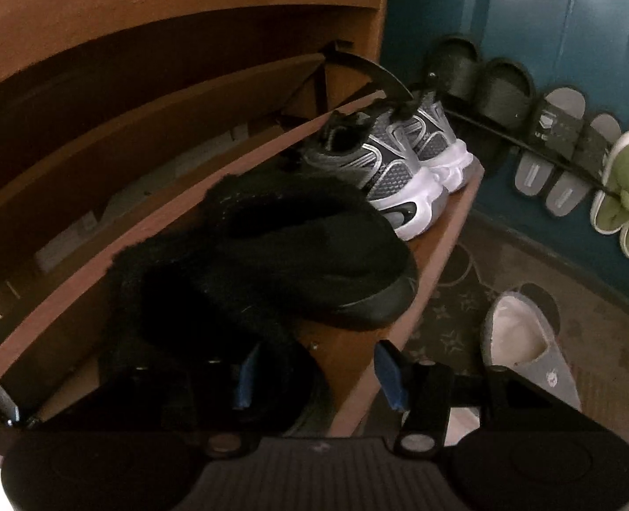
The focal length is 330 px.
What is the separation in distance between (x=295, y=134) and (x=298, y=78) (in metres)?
0.210

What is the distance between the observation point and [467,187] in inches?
13.08

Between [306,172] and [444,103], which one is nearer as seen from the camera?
[306,172]

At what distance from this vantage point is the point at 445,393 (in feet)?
0.235

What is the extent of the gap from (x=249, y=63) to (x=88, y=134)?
1.134 ft

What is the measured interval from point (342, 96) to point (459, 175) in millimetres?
230

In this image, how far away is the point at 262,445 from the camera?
0.177 ft

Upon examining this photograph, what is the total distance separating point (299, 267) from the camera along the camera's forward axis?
190mm

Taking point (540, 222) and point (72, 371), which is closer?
point (72, 371)

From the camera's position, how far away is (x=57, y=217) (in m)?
0.247

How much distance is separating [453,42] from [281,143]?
48.9 centimetres

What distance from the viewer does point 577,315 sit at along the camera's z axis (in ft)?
1.594

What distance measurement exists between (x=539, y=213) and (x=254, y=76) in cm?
63.6

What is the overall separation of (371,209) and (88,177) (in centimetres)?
25.2

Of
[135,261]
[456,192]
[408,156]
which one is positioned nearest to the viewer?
[135,261]

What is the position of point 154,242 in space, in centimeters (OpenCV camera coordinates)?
(-9.5, -0.8, 17.7)

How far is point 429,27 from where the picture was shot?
20.29 inches

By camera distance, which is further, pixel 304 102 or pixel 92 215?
pixel 304 102

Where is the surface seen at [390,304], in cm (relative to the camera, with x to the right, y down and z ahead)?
(4.8, 3.1, 20.0)

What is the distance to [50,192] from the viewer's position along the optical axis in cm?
20.6

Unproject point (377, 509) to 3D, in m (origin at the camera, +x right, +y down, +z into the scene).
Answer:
(0.010, 0.039, 0.039)

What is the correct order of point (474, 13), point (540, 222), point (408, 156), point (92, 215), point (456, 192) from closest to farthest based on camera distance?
point (408, 156)
point (456, 192)
point (92, 215)
point (474, 13)
point (540, 222)

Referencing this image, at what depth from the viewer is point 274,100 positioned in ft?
1.479
